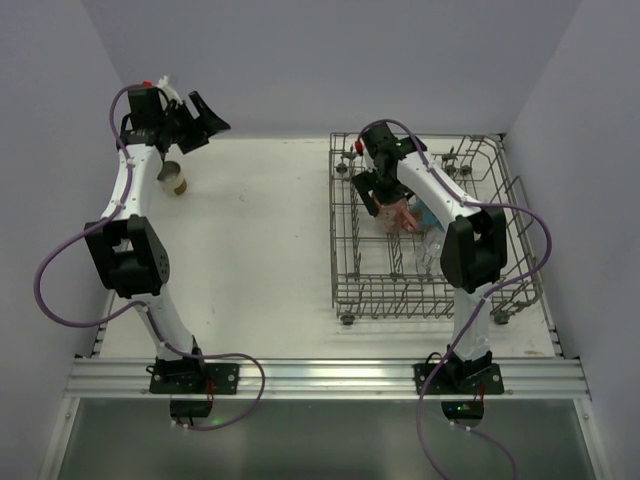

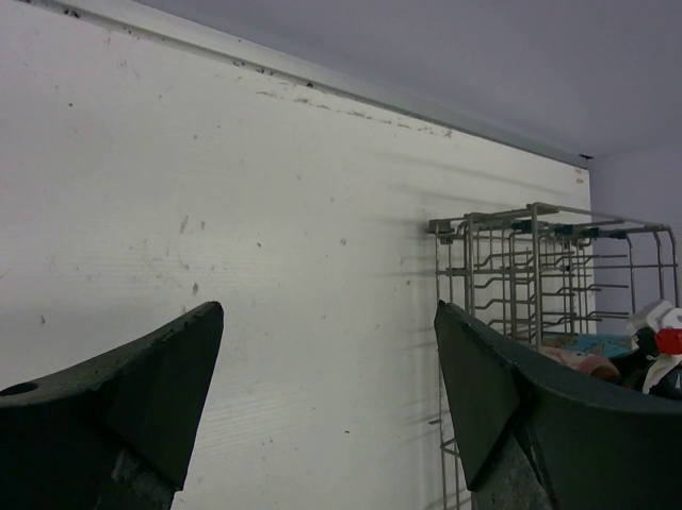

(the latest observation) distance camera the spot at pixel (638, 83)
52.6 cm

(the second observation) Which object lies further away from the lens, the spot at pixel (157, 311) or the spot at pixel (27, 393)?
the spot at pixel (157, 311)

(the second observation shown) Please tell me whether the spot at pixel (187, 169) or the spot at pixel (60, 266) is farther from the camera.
the spot at pixel (187, 169)

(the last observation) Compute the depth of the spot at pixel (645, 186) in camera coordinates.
81.0 cm

